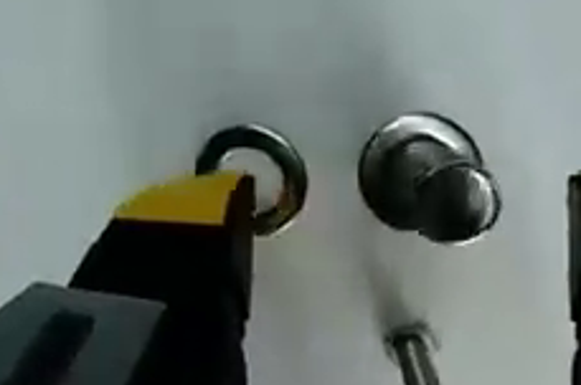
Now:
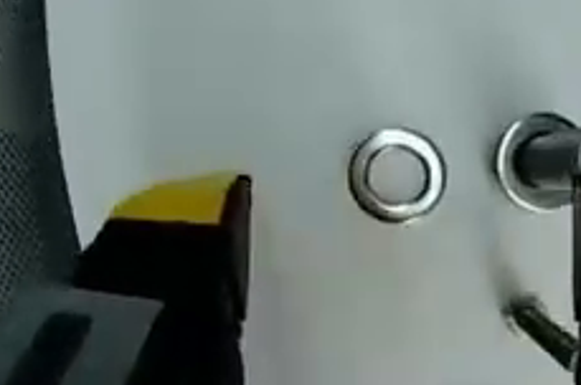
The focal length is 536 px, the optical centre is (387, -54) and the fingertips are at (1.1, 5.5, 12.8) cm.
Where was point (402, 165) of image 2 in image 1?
[260, 168]
